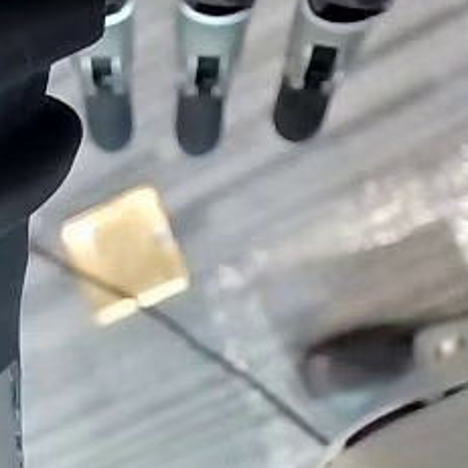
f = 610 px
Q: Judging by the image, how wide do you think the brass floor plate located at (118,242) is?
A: About 11.0 cm.
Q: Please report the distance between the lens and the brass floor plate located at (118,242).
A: About 69.2 cm.
